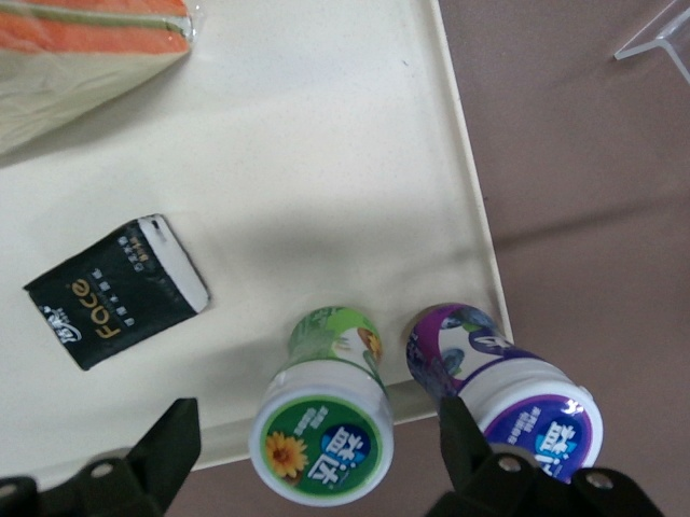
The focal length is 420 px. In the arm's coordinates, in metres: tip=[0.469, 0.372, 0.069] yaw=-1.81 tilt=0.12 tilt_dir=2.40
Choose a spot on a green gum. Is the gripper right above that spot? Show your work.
Green gum: at (325, 432)
Going straight down, the gripper lands at: (323, 401)
Offset right in the image ≈ 0.001 m
Offset up in the image ≈ -0.009 m
Image right, in the arm's axes = (cos(yaw), sin(yaw)) = (cos(-1.81), sin(-1.81)) = (-0.237, -0.972)
Image up, in the arm's axes = (-sin(yaw), cos(yaw)) = (0.972, -0.237)
Move = offset right × image right + offset up × image up = 0.001 × (-0.237, -0.972) + (-0.009) × (0.972, -0.237) = (-0.009, 0.001) m
Goal = tip + move = (0.469, 0.372) + (-0.009, 0.001) = (0.460, 0.373) m
Length of the move = √((-0.009)² + 0.001²) = 0.009 m
Lined up (within 0.02 m)? 0.009 < 0.02, so yes
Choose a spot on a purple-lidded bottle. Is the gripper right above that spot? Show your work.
Purple-lidded bottle: at (507, 400)
Going straight down, the gripper lands at: (323, 401)
Offset right in the image ≈ 0.061 m
Offset up in the image ≈ 0.011 m
Image right, in the arm's axes = (cos(yaw), sin(yaw)) = (cos(-1.81), sin(-1.81)) = (-0.237, -0.972)
Image up, in the arm's axes = (-sin(yaw), cos(yaw)) = (0.972, -0.237)
Move = offset right × image right + offset up × image up = 0.061 × (-0.237, -0.972) + 0.011 × (0.972, -0.237) = (-0.004, -0.062) m
Goal = tip + move = (0.469, 0.372) + (-0.004, -0.062) = (0.465, 0.310) m
Length of the move = √((-0.004)² + (-0.062)²) = 0.062 m
Lined up (within 0.02 m)? 0.062 ≥ 0.02, so no
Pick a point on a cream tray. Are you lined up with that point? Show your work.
Cream tray: at (325, 162)
Going straight down, the gripper lands at: (323, 401)
Offset right in the image ≈ -0.006 m
Offset up in the image ≈ 0.086 m
Image right, in the arm's axes = (cos(yaw), sin(yaw)) = (cos(-1.81), sin(-1.81)) = (-0.237, -0.972)
Image up, in the arm's axes = (-sin(yaw), cos(yaw)) = (0.972, -0.237)
Move = offset right × image right + offset up × image up = -0.006 × (-0.237, -0.972) + 0.086 × (0.972, -0.237) = (0.085, -0.015) m
Goal = tip + move = (0.469, 0.372) + (0.085, -0.015) = (0.554, 0.357) m
Length of the move = √(0.085² + (-0.015)²) = 0.086 m
Lined up (within 0.02 m)? 0.086 ≥ 0.02, so no
